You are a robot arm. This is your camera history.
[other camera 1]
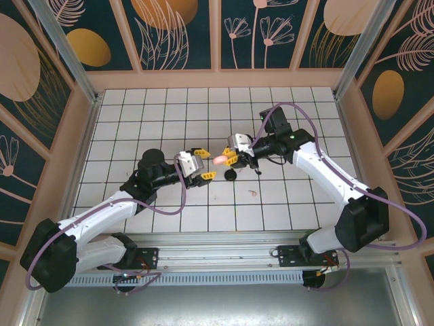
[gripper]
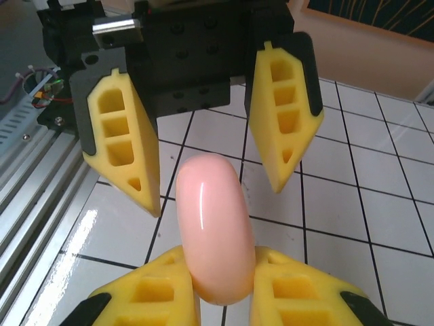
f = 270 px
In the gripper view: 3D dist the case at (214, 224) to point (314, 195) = 15.1 inches
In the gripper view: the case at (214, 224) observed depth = 2.7 inches
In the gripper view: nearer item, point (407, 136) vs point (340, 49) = Point (407, 136)
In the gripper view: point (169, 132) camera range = 17.5 inches
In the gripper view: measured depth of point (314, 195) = 16.5 inches
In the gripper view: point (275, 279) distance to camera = 2.7 inches
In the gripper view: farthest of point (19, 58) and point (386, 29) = Point (386, 29)
